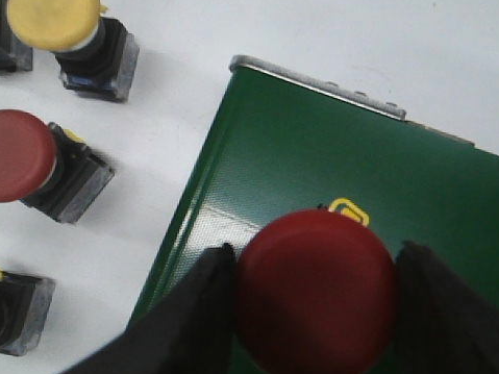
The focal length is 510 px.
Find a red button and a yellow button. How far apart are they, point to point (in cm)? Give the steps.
Red button: pixel (14, 154), depth ≈ 20.1 cm
Yellow button: pixel (53, 11), depth ≈ 21.5 cm
Gap in the image plane ≈ 6.0 cm
Depth gap = 21.5 - 20.1 = 1.4 cm
Straight-line distance = √(gap in the image plane² + depth gap²) = √(6.0² + 1.4²) = 6.2 cm
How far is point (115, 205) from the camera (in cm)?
27.3
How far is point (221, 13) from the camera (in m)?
0.30
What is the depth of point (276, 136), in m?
0.22
